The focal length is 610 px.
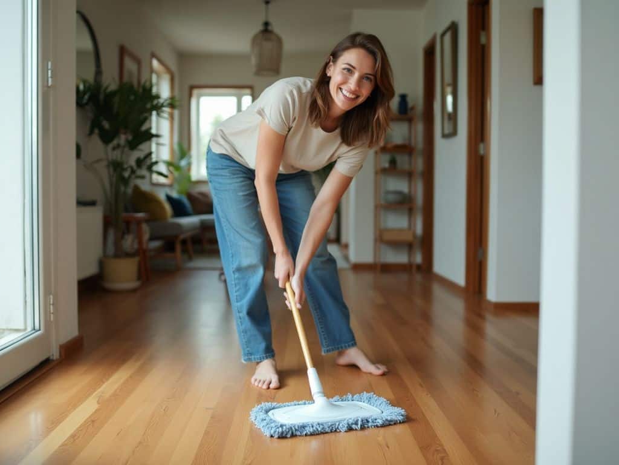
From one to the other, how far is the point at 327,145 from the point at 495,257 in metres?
1.75

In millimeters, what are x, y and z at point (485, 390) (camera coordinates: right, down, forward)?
(516, 462, 1771)

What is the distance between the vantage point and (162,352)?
7.37 ft

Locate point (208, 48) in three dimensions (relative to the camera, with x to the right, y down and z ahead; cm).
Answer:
(-123, -223, 739)

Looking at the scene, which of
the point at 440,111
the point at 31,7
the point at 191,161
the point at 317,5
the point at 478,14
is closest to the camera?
the point at 31,7

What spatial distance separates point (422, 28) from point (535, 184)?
98.8 inches

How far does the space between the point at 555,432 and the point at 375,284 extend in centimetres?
328

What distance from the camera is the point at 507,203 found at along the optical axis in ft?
10.4

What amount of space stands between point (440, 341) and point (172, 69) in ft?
19.1

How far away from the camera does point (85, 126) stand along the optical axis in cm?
424

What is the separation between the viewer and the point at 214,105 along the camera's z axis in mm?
7868

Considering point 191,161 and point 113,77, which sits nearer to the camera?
point 113,77

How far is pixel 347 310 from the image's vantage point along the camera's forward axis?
6.63 ft

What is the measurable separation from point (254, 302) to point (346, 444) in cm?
65

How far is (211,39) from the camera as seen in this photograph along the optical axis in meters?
6.93

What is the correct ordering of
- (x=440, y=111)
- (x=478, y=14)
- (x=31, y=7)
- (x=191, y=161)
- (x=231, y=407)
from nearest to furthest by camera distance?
1. (x=231, y=407)
2. (x=31, y=7)
3. (x=478, y=14)
4. (x=440, y=111)
5. (x=191, y=161)

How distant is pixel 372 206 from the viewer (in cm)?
525

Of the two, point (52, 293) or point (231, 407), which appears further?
point (52, 293)

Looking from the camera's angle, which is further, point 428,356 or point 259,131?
point 428,356

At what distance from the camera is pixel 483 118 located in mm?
3724

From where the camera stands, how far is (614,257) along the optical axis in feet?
2.89

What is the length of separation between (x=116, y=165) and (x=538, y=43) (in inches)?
105

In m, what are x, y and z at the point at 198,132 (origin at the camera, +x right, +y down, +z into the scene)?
(-1.43, -1.29, 7.89)
